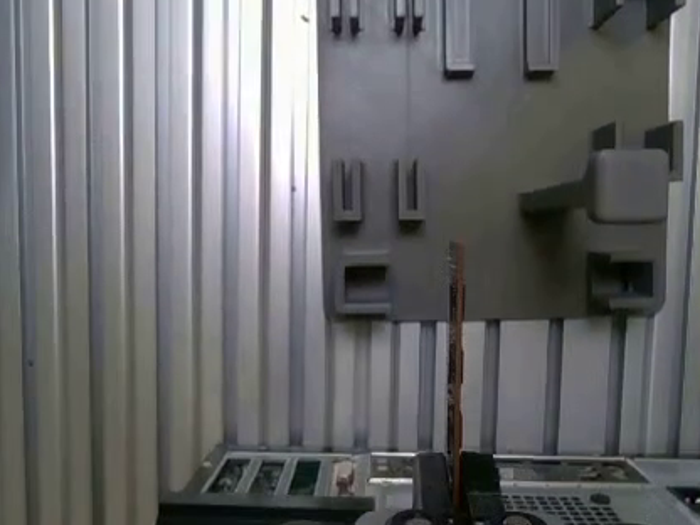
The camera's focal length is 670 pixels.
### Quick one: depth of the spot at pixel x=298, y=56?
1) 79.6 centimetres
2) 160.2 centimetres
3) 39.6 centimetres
3) 39.6 centimetres

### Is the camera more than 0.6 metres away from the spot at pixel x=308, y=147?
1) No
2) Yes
1) No

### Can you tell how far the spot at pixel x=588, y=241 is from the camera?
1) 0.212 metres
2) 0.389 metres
2) 0.389 metres

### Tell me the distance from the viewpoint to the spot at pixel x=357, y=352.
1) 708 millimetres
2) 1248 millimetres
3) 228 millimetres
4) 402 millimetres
4) 402 millimetres

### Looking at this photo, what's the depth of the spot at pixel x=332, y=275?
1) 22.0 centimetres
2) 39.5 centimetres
2) 39.5 centimetres

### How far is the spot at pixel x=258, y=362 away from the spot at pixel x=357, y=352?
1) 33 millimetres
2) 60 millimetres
2) 60 millimetres

